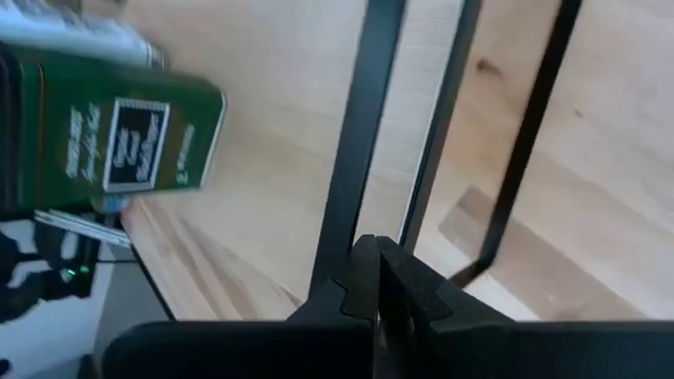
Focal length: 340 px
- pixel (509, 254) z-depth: 0.234 m
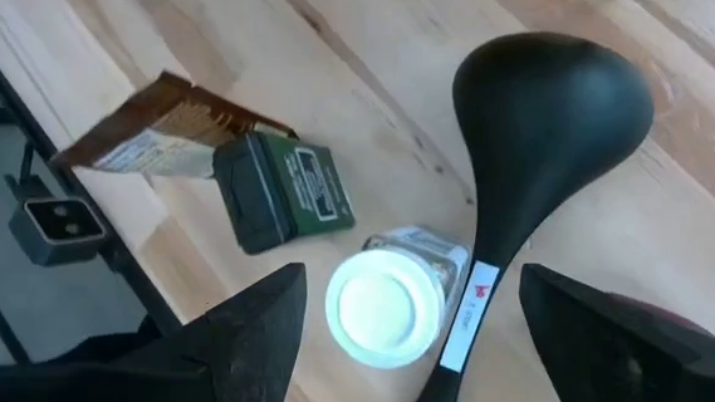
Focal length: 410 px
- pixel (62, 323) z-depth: 1.453 m
